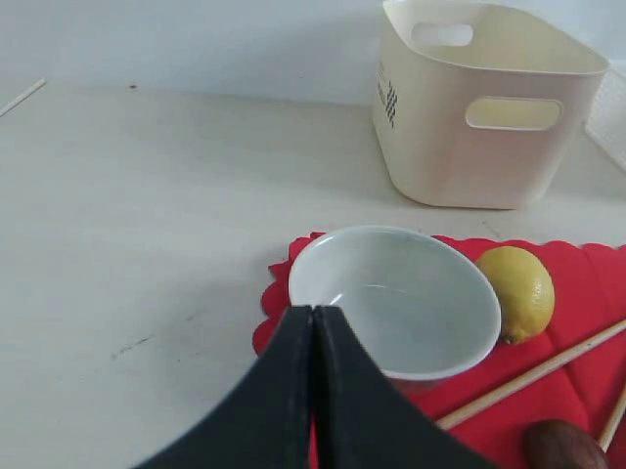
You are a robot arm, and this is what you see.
Tell me how much more distant the point at x=600, y=268 is than the point at x=93, y=439. 5.1 inches.
Tell me how much more distant the bowl near x=401, y=294 is than the point at x=276, y=449. 11.3 inches.
Tell me how much more distant the point at x=193, y=218 is than the point at x=534, y=321. 4.6 inches.
